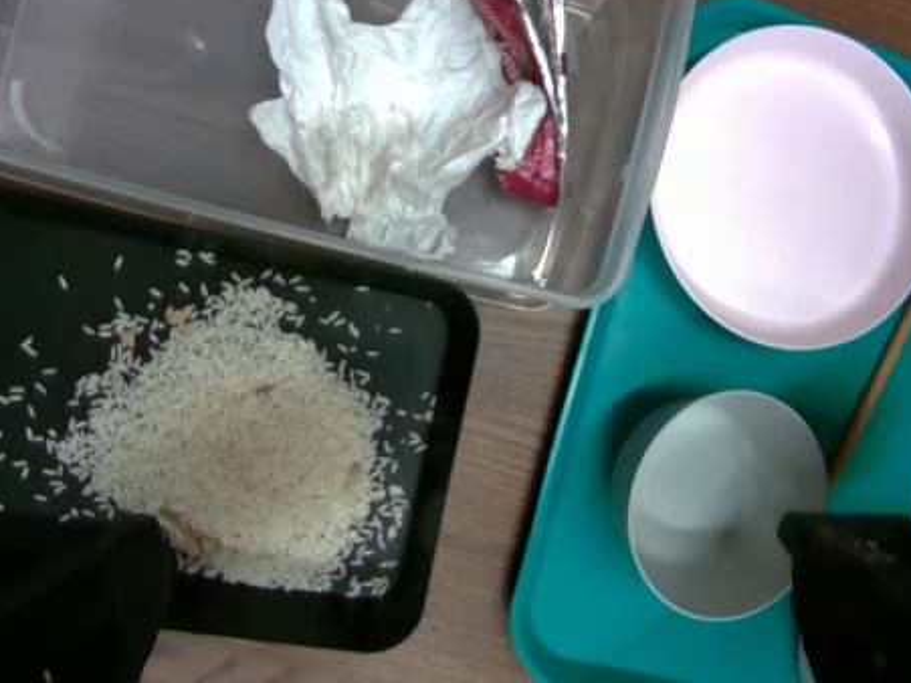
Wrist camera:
Input: how do i move the hand so it points straight at the white tissue, left/right and up/down
Options: 43 millimetres to the left / 24 millimetres down | 43 millimetres to the right / 24 millimetres up | 43 millimetres to the left / 24 millimetres up | 43 millimetres to the right / 24 millimetres down
Output: 43 millimetres to the left / 24 millimetres up
Input: Along the approach vector, what's the offset from the TCP to the white tissue?
Options: 270 millimetres | 56 millimetres | 123 millimetres
Output: 270 millimetres
